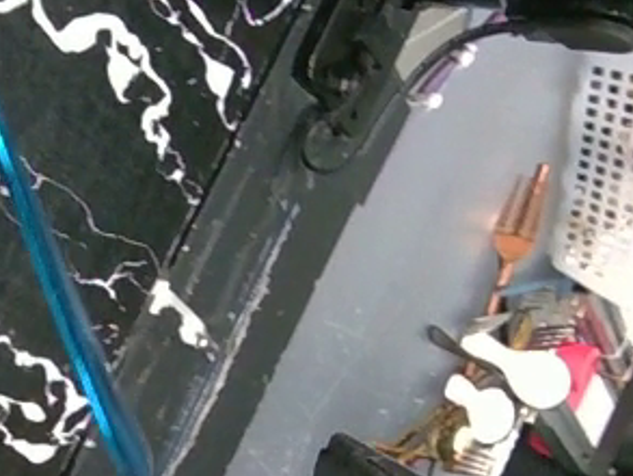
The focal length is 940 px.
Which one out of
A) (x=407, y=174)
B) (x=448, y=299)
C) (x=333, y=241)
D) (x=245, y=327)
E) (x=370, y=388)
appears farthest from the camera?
(x=448, y=299)

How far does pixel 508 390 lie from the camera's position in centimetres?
80.8

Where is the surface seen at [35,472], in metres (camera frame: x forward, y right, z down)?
(0.376, -0.117, 0.099)

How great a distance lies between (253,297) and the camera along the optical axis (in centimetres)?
48.3

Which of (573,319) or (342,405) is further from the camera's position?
(573,319)

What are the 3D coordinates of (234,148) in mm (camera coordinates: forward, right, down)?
(439, -39, -41)

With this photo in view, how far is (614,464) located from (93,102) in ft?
2.924

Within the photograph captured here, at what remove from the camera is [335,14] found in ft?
1.545

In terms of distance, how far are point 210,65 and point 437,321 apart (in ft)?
1.106

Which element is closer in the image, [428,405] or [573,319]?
[428,405]

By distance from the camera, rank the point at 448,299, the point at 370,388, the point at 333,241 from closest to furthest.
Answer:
1. the point at 333,241
2. the point at 370,388
3. the point at 448,299

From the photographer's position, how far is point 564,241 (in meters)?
0.827

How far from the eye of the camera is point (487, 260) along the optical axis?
74.0 cm

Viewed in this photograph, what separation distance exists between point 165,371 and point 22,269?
4.47 inches

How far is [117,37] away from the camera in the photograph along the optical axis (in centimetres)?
35.7

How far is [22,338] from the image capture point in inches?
13.80

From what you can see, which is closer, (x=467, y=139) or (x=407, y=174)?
(x=407, y=174)

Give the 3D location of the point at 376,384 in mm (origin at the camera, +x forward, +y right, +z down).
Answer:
(640, 37, 96)

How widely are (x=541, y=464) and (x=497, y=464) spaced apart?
0.172 meters

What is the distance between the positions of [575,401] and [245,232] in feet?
1.948

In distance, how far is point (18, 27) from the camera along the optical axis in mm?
315

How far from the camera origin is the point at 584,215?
0.806 metres

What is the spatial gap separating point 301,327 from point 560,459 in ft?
2.040
